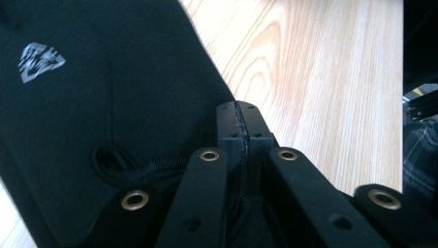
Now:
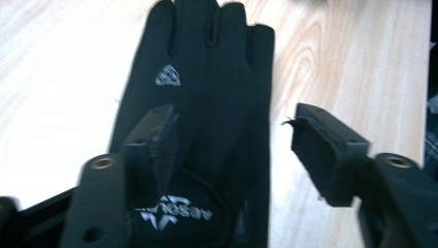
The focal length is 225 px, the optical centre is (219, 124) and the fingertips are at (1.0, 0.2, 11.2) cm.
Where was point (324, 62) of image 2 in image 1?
[284, 78]
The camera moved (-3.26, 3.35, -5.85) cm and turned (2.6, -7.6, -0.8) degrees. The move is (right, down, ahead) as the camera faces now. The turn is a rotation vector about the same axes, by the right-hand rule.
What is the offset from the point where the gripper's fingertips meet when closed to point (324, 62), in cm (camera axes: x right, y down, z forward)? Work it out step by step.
Match in image 1: (284, 78)
Lens distortion: small
Corrected for the turn = (284, 78) rotated by (-2.6, 7.6, 0.8) degrees = (318, 88)
Disparity in y = 88 - 62 = 26 px
Pixels from centre = 88 - 124 = -36 px
Depth = (focal length × move down - pixels from centre × move ahead) / disparity = (225 × 3.35 - (-36) × (-5.85)) / 26 = (753.75 - 210.6) / 26 = 543.15 / 26 = 20.9 cm
Right of the camera ≈ 9.9 cm
Down from the camera ≈ -5.8 cm
From the fingertips = (right, down, depth) - fingertips = (9.9, -5.8, 20.9) - (1.0, 0.2, 11.2) = (8.9, -6.0, 9.7) cm
Would the fingertips close on that exact spot? no
